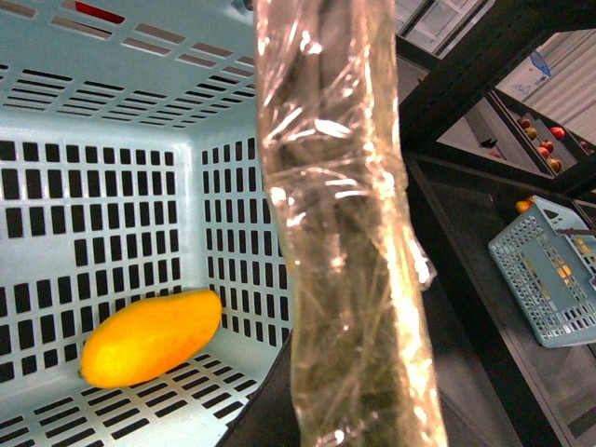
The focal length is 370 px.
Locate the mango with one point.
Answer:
(148, 336)

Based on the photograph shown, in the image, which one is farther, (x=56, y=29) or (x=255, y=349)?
(x=255, y=349)

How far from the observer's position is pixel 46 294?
0.27 m

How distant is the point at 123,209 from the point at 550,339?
45.22 inches

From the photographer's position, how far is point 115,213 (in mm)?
300

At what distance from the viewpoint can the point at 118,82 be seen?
0.695ft

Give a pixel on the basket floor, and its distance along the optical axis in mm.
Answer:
[141, 409], 260 mm

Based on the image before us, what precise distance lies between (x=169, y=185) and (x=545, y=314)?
110.7cm

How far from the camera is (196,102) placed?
261 mm

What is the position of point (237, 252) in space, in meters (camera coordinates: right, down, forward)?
(-0.053, 0.021, 0.325)

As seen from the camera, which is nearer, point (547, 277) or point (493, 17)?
point (493, 17)

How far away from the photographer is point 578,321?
0.97m

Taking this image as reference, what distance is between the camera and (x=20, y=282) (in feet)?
0.84

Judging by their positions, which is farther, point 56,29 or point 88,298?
point 88,298

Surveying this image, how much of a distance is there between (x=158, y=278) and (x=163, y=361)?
0.07 metres

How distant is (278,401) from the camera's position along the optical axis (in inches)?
2.45

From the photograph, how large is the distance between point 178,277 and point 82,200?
0.10m

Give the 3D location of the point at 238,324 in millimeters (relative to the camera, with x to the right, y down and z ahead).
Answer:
(-52, 85, 330)

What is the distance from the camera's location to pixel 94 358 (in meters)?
0.26
